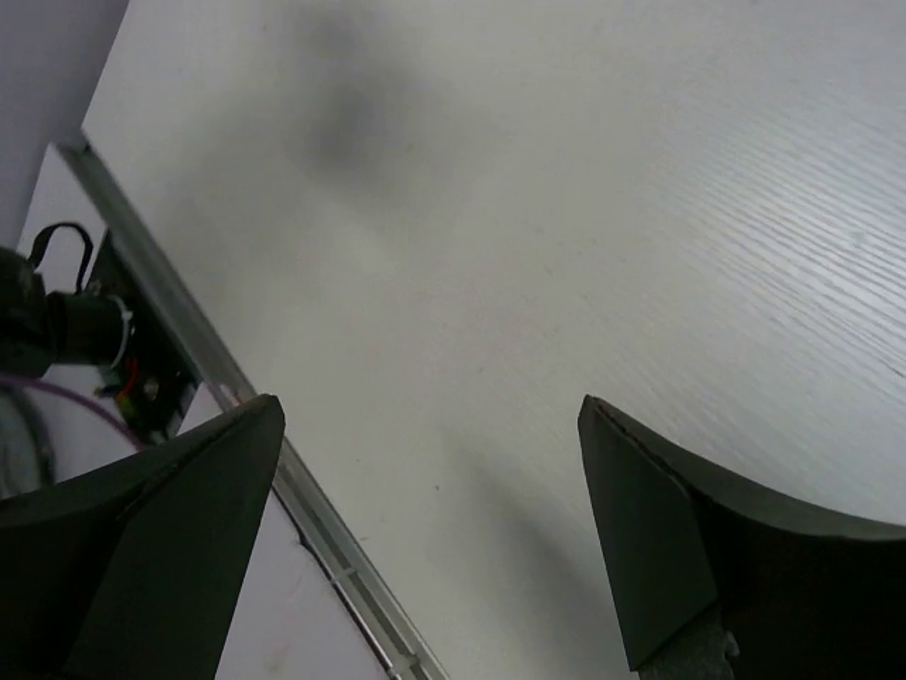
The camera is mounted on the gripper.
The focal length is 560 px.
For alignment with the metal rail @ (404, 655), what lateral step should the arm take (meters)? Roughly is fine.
0.02 meters left, approximately.

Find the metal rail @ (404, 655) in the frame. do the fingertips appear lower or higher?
In the frame, the fingertips appear higher than the metal rail @ (404, 655).

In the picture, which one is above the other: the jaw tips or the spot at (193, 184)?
In the picture, the spot at (193, 184) is above the jaw tips.

